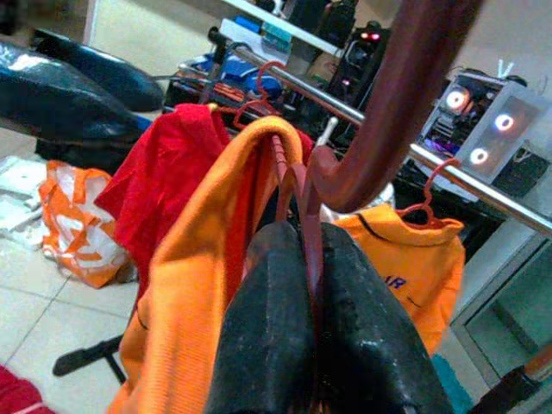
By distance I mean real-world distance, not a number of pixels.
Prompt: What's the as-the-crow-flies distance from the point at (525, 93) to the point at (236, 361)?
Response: Approx. 153.6 cm.

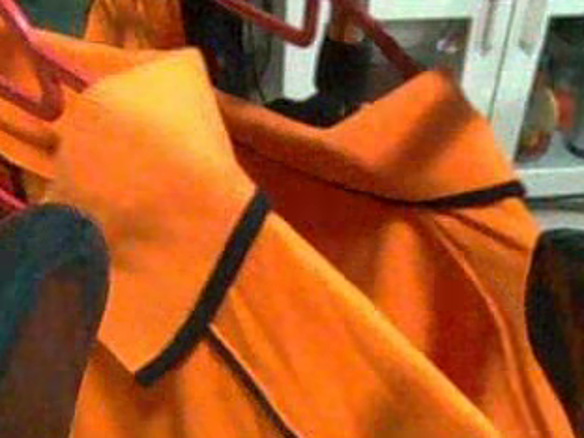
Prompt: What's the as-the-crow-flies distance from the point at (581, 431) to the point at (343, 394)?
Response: Approx. 13.8 cm.

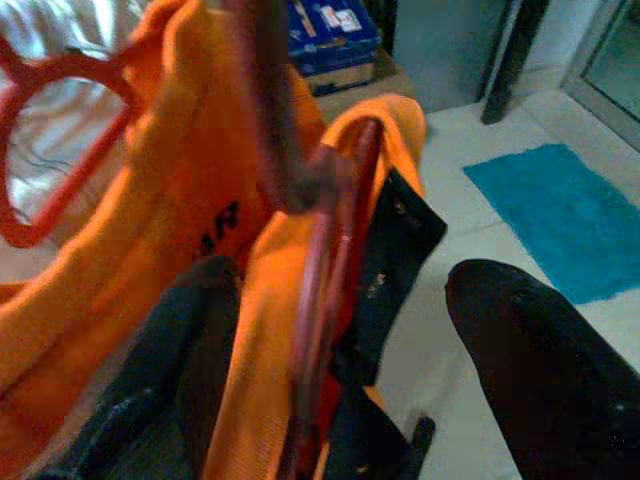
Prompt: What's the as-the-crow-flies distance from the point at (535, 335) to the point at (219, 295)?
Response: Approx. 5.9 cm.

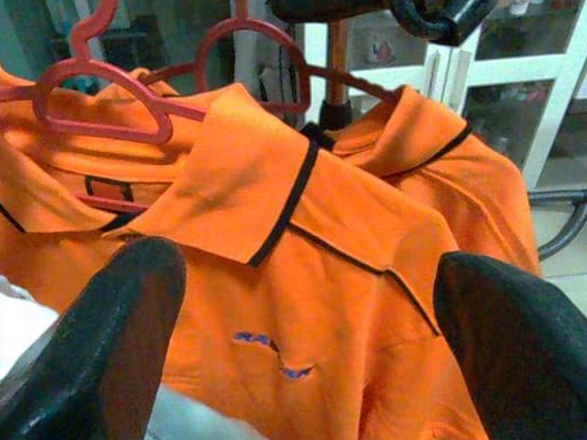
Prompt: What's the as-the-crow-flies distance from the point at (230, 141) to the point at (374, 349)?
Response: Approx. 15.7 cm.

